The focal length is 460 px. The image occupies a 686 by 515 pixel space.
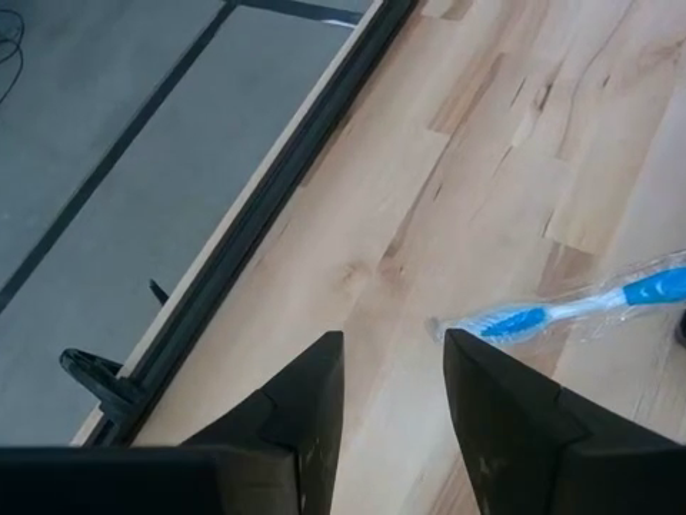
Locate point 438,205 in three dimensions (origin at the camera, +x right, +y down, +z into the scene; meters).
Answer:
(0.070, -0.038, 0.338)

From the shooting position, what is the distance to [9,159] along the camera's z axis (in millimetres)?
2041

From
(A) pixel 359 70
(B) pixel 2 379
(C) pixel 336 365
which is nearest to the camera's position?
(C) pixel 336 365

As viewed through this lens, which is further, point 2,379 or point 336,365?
point 2,379

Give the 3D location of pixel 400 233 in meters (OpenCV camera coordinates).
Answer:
(0.042, -0.017, 0.337)

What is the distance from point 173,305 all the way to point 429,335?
194mm

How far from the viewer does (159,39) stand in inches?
82.47

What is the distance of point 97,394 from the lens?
1.016ft

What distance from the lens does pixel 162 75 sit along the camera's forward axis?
1.978 meters

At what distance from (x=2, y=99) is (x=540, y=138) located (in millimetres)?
2699

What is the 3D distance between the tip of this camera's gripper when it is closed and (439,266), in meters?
0.216

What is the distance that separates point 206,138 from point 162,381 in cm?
155.0

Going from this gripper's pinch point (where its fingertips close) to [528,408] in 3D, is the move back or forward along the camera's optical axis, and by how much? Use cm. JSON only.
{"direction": "back", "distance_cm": 4.3}

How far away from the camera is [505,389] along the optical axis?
73 mm

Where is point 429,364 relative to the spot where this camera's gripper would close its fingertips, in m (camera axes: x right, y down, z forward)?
(0.042, 0.047, 0.183)

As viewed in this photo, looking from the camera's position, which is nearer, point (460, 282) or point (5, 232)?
point (460, 282)

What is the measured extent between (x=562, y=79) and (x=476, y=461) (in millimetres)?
353

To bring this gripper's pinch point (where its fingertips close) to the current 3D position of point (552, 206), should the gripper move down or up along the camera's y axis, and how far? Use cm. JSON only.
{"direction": "up", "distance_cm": 5.5}

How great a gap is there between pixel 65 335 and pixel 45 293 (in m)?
0.211

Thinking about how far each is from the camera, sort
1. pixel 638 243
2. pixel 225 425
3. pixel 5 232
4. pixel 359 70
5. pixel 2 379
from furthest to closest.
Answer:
pixel 5 232
pixel 2 379
pixel 359 70
pixel 638 243
pixel 225 425

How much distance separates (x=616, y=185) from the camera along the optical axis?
1.004ft

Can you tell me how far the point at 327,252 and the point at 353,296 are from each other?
42 millimetres

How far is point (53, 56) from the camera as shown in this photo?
2.290m

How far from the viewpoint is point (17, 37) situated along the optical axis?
8.079 ft

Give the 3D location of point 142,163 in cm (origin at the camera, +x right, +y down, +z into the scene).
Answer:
(-76.5, -35.7, 178.4)

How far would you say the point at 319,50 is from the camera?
69.45 inches

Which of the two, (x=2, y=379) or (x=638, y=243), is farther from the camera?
(x=2, y=379)
